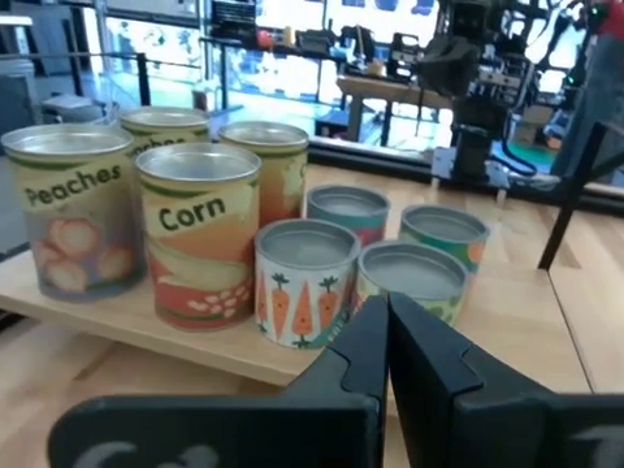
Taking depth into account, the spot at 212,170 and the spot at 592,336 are 14.0 inches apart.
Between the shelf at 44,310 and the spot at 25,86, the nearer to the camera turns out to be the shelf at 44,310.
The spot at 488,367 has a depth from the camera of 2.5 inches.
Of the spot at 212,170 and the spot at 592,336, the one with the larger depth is the spot at 592,336.
